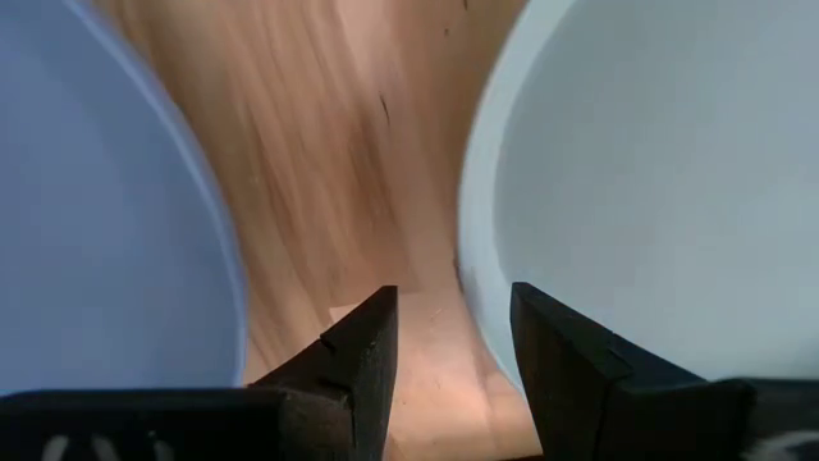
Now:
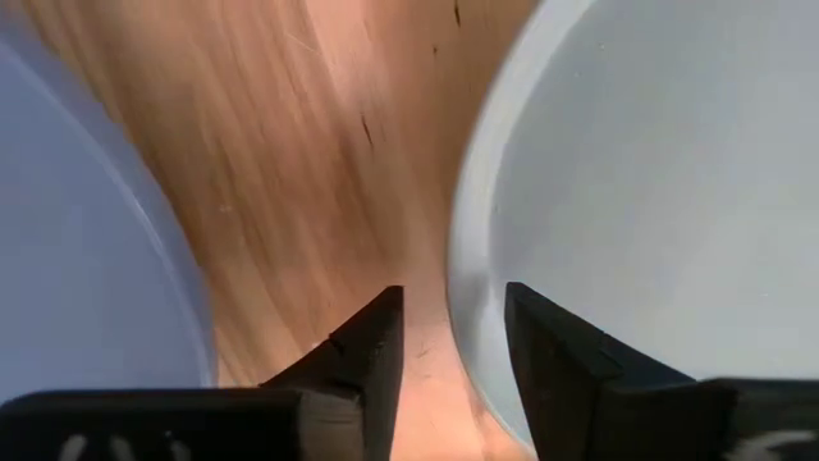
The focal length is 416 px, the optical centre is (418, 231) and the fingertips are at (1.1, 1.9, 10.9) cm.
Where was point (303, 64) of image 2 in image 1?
[328, 43]
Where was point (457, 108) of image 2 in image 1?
[465, 84]
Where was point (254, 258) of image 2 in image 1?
[277, 224]
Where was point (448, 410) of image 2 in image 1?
[454, 373]
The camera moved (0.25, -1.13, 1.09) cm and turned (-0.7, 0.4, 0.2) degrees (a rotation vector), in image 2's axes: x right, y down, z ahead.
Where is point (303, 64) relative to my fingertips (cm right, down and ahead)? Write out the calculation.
Match in image 1: (328, 43)
Lens distortion: small
With the camera's turn undone = (328, 43) rotated by (0.7, -0.4, -0.2) degrees = (324, 37)
Parallax in y = 37 - 64 = -27 px
Pixels from centre = 37 - 231 = -194 px
Depth = (focal length * move down - pixels from centre * move ahead) / parallax = (416 * (-1.13) - (-194) * 1.09) / (-27) = (-470.08 - (-211.46)) / (-27) = -258.62 / (-27) = 9.6 cm
Right of the camera = (x - centre x) * depth / focal length = (303 - 418) * 9.6 / 416 = -2.7 cm
Down from the camera = (y - centre y) * depth / focal length = (64 - 231) * 9.6 / 416 = -3.9 cm
Offset = (right, down, depth) - fingertips = (-2.7, -3.9, 9.6) - (1.1, 1.9, 10.9) = (-3.8, -5.8, -1.3) cm
Is that point where the fingertips would close? no
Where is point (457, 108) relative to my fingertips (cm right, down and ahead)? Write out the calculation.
Match in image 1: (465, 84)
Lens distortion: small
With the camera's turn undone = (465, 84) rotated by (0.7, -0.4, -0.2) degrees = (462, 78)
Parallax in y = 78 - 108 = -30 px
Pixels from centre = 78 - 231 = -153 px
Depth = (focal length * move down - pixels from centre * move ahead) / parallax = (416 * (-1.13) - (-153) * 1.09) / (-30) = (-470.08 - (-166.77)) / (-30) = -303.31 / (-30) = 10.1 cm
Right of the camera = (x - centre x) * depth / focal length = (457 - 418) * 10.1 / 416 = 0.9 cm
Down from the camera = (y - centre y) * depth / focal length = (108 - 231) * 10.1 / 416 = -3.0 cm
Offset = (right, down, depth) - fingertips = (0.9, -3.0, 10.1) - (1.1, 1.9, 10.9) = (-0.2, -4.9, -0.8) cm
Is that point where the fingertips would close? no
